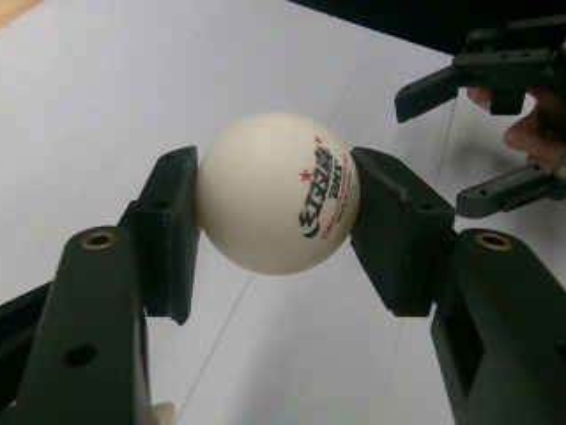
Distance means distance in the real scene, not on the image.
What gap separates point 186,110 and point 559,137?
0.859 ft

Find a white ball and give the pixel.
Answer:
[278, 192]

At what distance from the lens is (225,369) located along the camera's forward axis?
0.198 meters

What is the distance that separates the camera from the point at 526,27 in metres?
0.245

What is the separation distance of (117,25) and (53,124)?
0.458 ft

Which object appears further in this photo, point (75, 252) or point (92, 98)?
point (92, 98)

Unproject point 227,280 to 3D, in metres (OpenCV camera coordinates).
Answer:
(-0.033, 0.040, 0.226)

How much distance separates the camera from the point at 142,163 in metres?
0.263

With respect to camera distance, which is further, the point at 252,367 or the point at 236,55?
the point at 236,55

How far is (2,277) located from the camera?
20.0cm

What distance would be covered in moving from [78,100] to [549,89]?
1.043 ft

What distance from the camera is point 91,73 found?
307 mm

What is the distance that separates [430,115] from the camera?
35.0 cm

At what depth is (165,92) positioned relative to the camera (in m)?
0.309

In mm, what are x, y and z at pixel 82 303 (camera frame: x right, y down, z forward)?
(-32, 14, 58)

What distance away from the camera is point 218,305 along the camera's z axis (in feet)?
0.711

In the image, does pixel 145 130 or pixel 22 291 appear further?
pixel 145 130

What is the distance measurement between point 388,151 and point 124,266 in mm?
278
